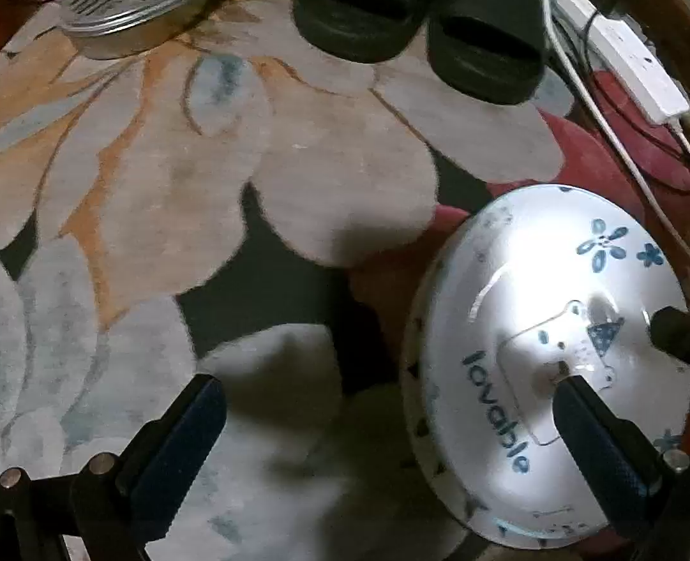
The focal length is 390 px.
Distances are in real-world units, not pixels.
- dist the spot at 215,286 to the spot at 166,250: 1.4 inches
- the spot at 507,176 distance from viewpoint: 9.3 inches
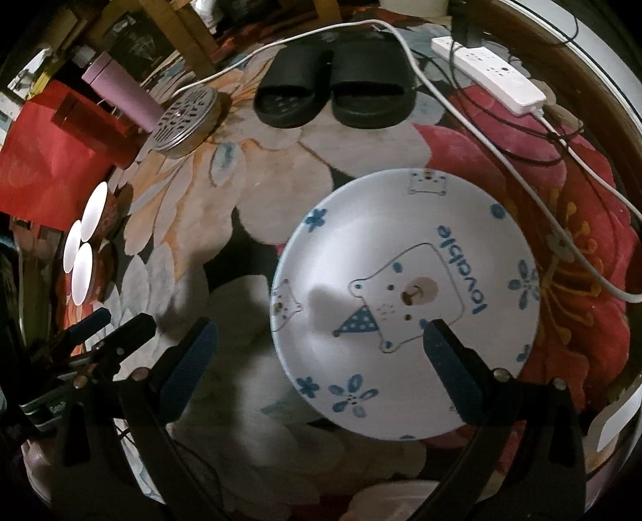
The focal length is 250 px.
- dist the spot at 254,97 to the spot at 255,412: 14.8 inches
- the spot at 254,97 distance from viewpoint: 10.9 inches
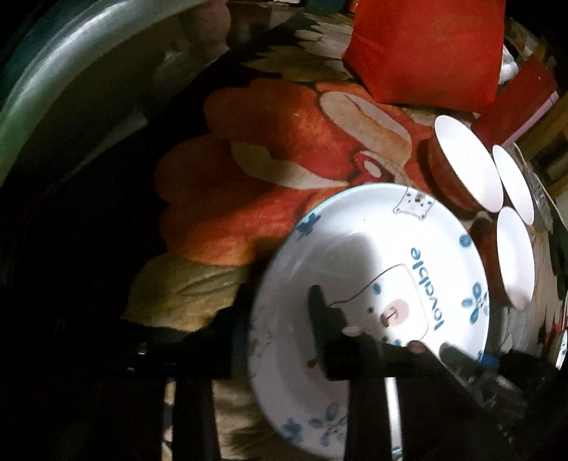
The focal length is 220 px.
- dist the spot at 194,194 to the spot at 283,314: 4.2 inches
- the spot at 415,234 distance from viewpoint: 5.7 inches
